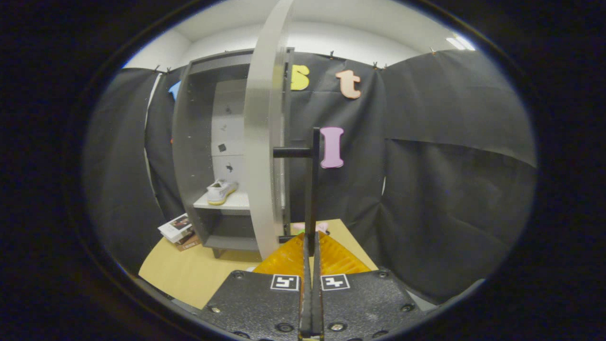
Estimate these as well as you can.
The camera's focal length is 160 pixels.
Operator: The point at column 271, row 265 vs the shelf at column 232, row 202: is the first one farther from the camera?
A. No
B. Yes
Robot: A.
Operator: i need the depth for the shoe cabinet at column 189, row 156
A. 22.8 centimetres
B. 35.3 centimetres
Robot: A.
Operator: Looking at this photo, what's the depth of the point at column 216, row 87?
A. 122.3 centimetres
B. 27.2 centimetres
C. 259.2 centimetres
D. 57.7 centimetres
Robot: B.
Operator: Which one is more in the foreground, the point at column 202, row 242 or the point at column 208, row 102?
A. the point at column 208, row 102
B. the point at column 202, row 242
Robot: B.
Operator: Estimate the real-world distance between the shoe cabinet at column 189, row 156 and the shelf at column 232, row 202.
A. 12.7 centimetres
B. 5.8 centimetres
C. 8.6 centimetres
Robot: A.
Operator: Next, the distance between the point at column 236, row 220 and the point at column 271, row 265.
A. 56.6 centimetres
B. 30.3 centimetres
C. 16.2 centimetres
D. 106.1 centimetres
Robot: B.
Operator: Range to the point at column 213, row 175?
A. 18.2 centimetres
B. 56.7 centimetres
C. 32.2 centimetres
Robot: C.
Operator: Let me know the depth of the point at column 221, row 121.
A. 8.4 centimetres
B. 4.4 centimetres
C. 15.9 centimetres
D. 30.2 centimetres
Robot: D.
